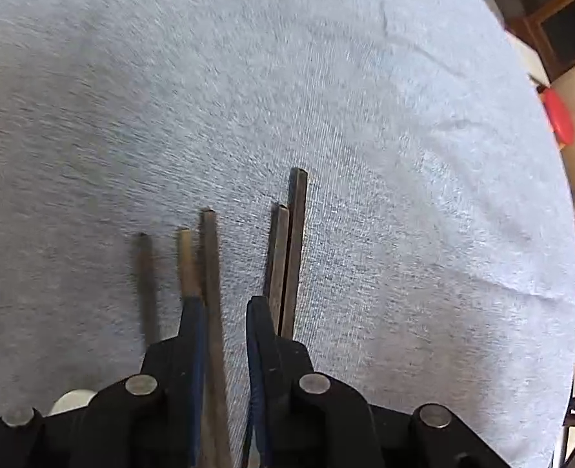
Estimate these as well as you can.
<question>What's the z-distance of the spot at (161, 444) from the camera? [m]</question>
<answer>approximately 0.064 m</answer>
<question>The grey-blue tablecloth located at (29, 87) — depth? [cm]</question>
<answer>approximately 13.7 cm</answer>
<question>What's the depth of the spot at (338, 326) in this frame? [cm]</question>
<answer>approximately 18.7 cm</answer>
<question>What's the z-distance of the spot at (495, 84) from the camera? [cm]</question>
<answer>approximately 31.5 cm</answer>
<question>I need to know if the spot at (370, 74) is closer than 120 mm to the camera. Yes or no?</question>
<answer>no</answer>
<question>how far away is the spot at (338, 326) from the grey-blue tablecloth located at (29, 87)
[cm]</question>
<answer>approximately 18.1 cm</answer>
